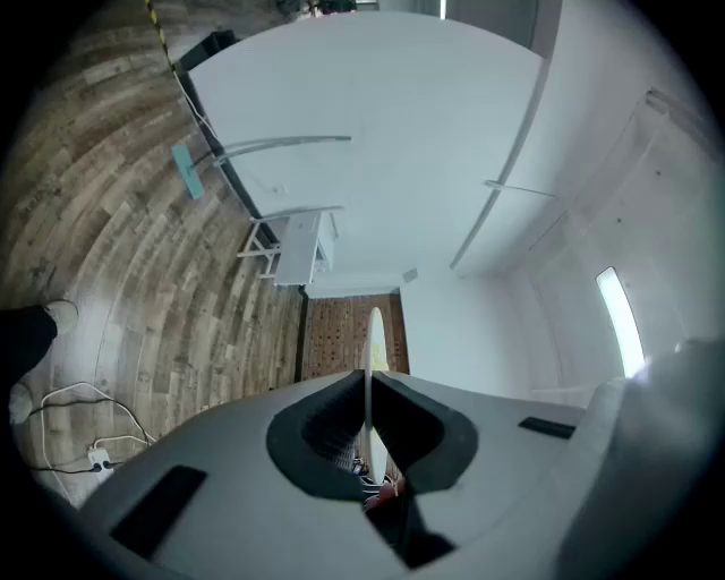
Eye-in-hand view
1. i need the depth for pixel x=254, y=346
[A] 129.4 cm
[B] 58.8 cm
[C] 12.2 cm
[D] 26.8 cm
A
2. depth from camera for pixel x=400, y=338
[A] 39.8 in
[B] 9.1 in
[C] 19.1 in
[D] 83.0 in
D
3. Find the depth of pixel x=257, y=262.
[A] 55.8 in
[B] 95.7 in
A
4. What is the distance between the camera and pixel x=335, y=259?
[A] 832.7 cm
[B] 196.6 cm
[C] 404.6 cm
B
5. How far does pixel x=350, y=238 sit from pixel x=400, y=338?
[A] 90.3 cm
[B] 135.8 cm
B
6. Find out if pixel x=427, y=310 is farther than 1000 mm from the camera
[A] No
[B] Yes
B
